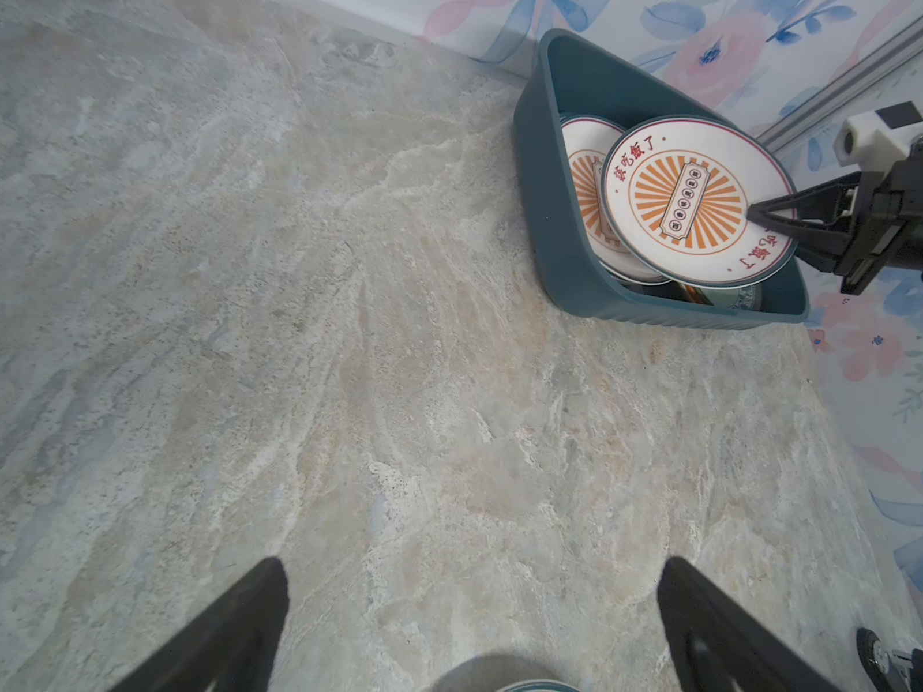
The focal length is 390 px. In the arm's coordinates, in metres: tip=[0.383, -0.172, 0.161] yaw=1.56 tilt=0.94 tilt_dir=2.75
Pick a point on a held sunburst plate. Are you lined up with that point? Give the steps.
Held sunburst plate: pixel (681, 200)
Going straight down, the gripper lands at: (353, 547)
Error right in the picture ~ 0.264 m
Error up in the picture ~ 0.279 m
Picture right, in the arm's axes = (cos(yaw), sin(yaw)) = (cos(1.56), sin(1.56)) = (0.011, 1.000)
Picture up, in the arm's axes = (-sin(yaw), cos(yaw)) = (-1.000, 0.011)
Move = error right * picture right + error up * picture up = 0.264 * (0.011, 1.000) + 0.279 * (-1.000, 0.011) = (-0.276, 0.267) m
Goal = tip + move = (0.383, -0.172) + (-0.276, 0.267) = (0.107, 0.095) m
Length of the move = sqrt((-0.276)**2 + 0.267**2) = 0.384 m
Lined up (within 0.02 m)? 0.384 >= 0.02, so no
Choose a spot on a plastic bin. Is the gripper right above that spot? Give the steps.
Plastic bin: pixel (556, 251)
Going straight down, the gripper lands at: (353, 547)
Error right in the picture ~ 0.128 m
Error up in the picture ~ 0.199 m
Picture right, in the arm's axes = (cos(yaw), sin(yaw)) = (cos(1.56), sin(1.56)) = (0.011, 1.000)
Picture up, in the arm's axes = (-sin(yaw), cos(yaw)) = (-1.000, 0.011)
Move = error right * picture right + error up * picture up = 0.128 * (0.011, 1.000) + 0.199 * (-1.000, 0.011) = (-0.198, 0.130) m
Goal = tip + move = (0.383, -0.172) + (-0.198, 0.130) = (0.185, -0.042) m
Length of the move = sqrt((-0.198)**2 + 0.130**2) = 0.237 m
Lined up (within 0.02 m)? 0.237 >= 0.02, so no
